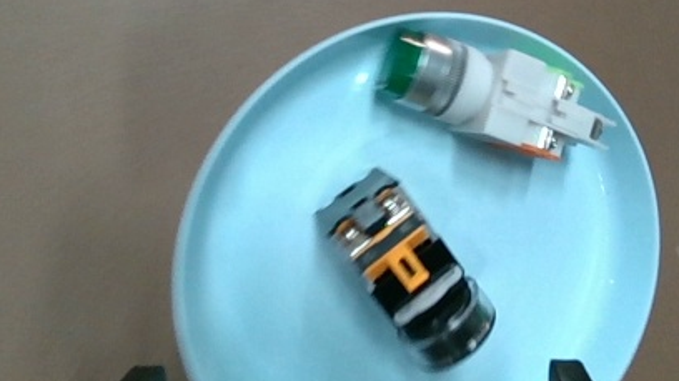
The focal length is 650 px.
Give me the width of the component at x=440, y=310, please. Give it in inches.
1.1
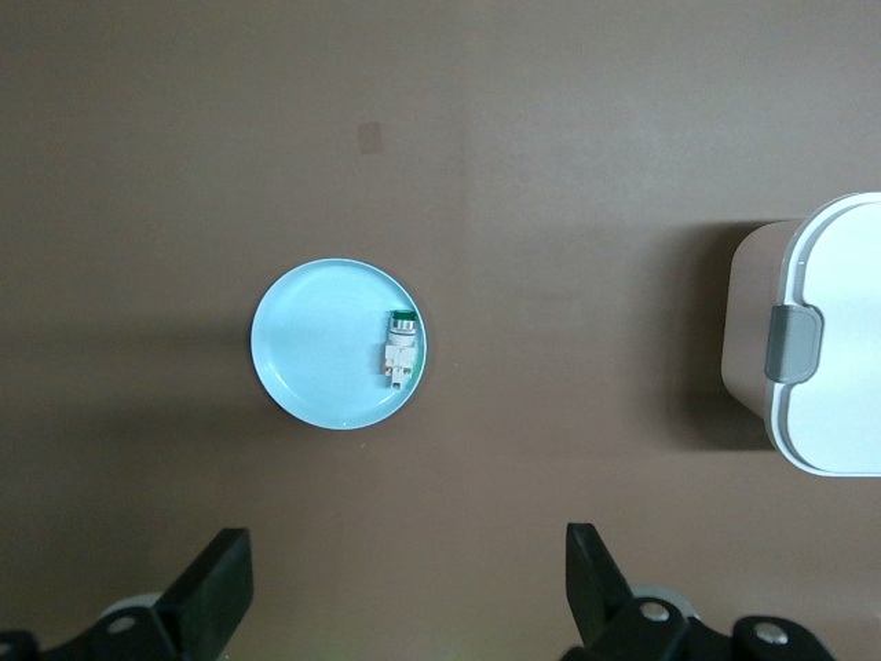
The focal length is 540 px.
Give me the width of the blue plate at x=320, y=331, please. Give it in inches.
7.3
